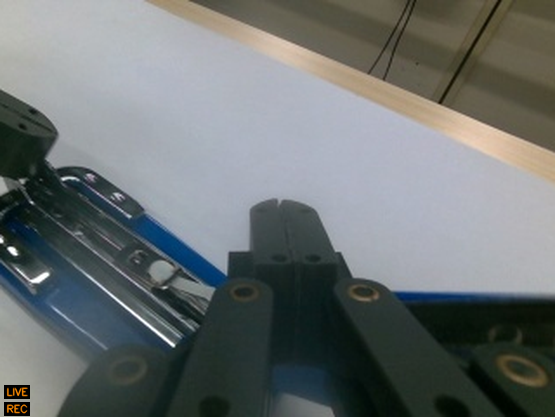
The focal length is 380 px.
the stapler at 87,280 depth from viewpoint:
125 mm.
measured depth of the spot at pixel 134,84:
253 mm.
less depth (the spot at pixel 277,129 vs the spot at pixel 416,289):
The spot at pixel 416,289.
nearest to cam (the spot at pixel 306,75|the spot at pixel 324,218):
The spot at pixel 324,218.
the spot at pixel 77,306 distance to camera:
123 mm.
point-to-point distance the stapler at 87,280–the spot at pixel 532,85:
1436 mm.
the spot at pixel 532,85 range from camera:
1217 mm.
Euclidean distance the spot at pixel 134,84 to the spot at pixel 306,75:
138 mm.
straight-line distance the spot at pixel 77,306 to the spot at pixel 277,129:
167 mm.
